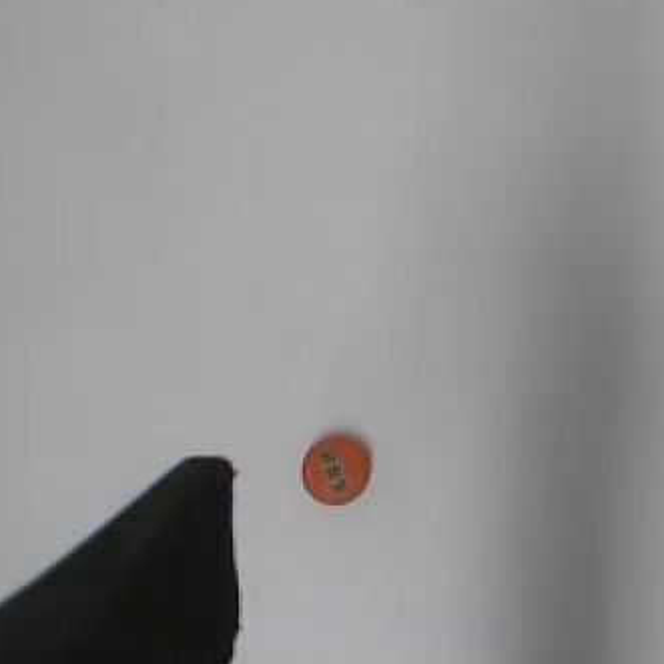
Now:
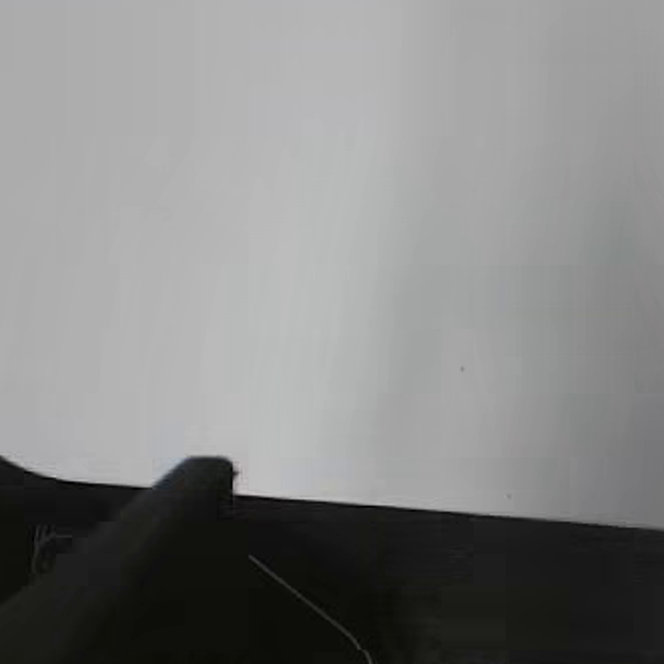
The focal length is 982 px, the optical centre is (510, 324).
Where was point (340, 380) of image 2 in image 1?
out of view
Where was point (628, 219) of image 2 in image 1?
out of view
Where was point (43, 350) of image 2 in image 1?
out of view
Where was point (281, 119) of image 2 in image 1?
out of view
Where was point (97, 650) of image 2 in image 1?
on the gripper
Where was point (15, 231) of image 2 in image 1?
out of view
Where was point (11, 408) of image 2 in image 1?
out of view
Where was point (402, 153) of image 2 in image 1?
out of view
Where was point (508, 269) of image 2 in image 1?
out of view
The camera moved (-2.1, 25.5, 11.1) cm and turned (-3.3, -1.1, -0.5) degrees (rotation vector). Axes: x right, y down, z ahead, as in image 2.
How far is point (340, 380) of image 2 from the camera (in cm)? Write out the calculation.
In image 1: out of view, so can't triangulate
Depth by eye ≈ 30.1 cm
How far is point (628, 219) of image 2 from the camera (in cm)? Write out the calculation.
In image 1: out of view, so can't triangulate
Depth by eye ≈ 30.8 cm
